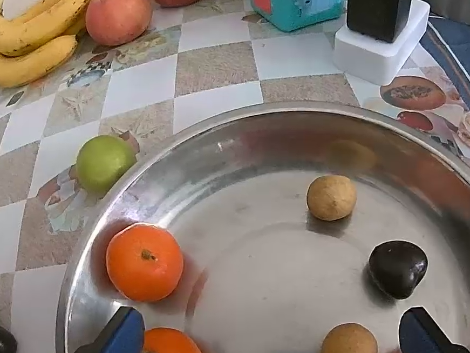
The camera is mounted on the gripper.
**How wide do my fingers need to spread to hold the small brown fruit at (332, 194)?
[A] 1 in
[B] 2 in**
[A] 1 in

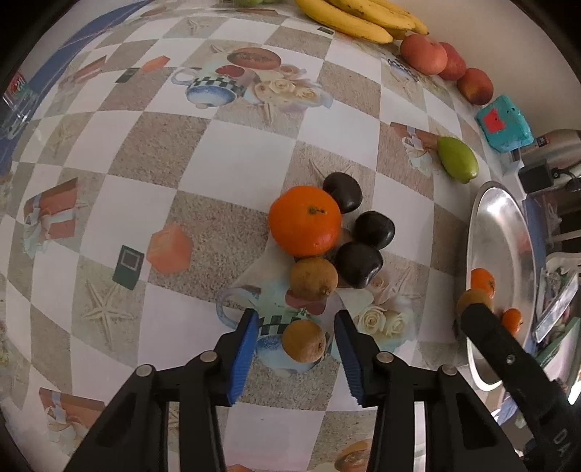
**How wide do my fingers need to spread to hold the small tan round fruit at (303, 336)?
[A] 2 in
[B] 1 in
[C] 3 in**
[B] 1 in

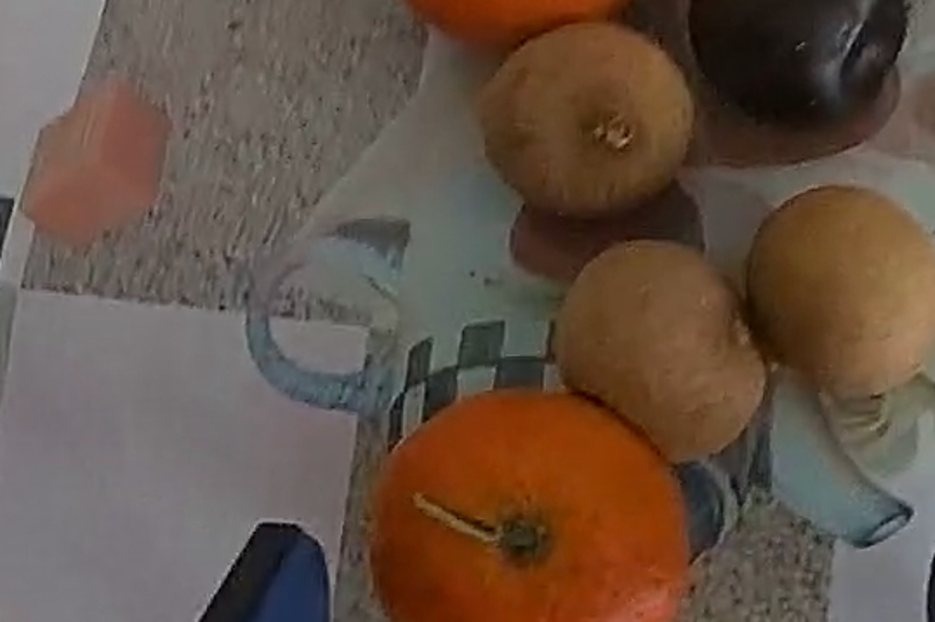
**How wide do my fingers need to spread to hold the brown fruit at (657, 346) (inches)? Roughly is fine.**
1 in.

